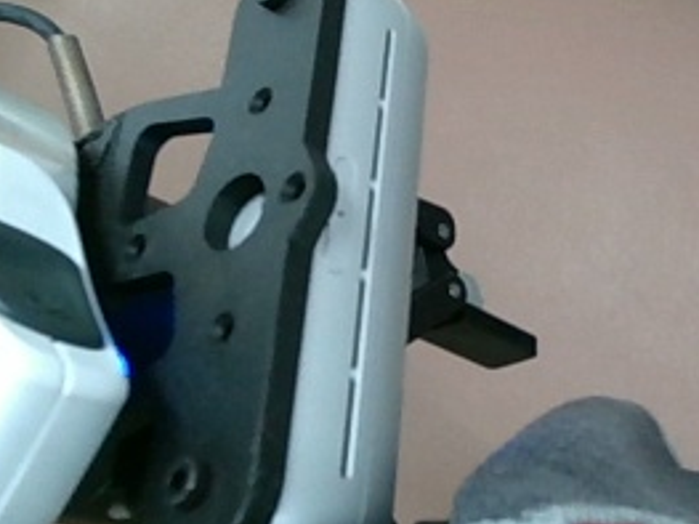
Q: camera to point (x=519, y=1) distance pls
Answer in cm.
A: 69.6
Q: How far does point (x=519, y=1) sit from point (x=22, y=262)? Answer in cm.
A: 57.6
Q: How much distance separates the camera from point (x=22, y=262)? Answer in cm.
A: 17.5
Q: What's the camera depth reading for point (x=192, y=456)? Answer in cm.
A: 18.0
Q: What depth would a depth sensor at the camera report for point (x=567, y=19)? Answer in cm.
A: 67.7
